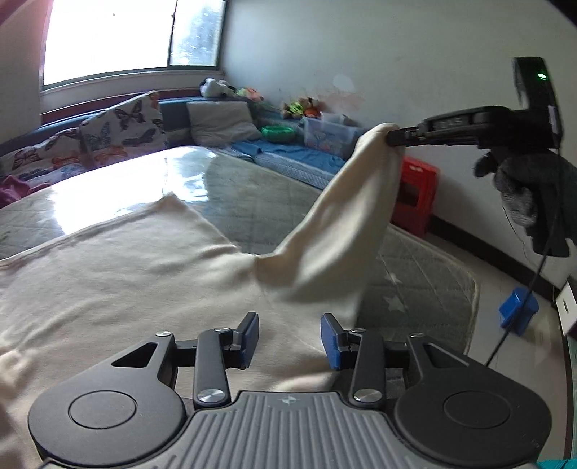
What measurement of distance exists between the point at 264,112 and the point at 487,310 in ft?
7.825

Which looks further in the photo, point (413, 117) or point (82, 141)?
point (413, 117)

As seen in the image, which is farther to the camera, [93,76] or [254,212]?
[93,76]

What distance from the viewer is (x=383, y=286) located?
260 millimetres

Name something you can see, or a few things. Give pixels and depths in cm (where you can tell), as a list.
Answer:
- cream garment [119,267]: 22.3 cm
- glass-topped table [252,194]

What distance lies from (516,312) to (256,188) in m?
1.548

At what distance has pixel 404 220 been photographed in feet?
5.485

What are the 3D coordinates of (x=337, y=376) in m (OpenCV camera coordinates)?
(0.033, 0.082, 0.169)

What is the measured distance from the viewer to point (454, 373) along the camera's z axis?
6.2 cm

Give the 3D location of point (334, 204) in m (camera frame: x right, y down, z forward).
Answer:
(0.042, -0.048, 0.248)

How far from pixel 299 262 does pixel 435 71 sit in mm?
1991

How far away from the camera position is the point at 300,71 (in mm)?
2001

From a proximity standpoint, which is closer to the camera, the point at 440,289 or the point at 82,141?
the point at 440,289

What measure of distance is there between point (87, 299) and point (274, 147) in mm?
1871

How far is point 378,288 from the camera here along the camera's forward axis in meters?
0.258

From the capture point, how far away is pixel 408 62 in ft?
4.705

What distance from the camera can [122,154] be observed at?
1401 millimetres

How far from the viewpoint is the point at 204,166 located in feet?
1.609
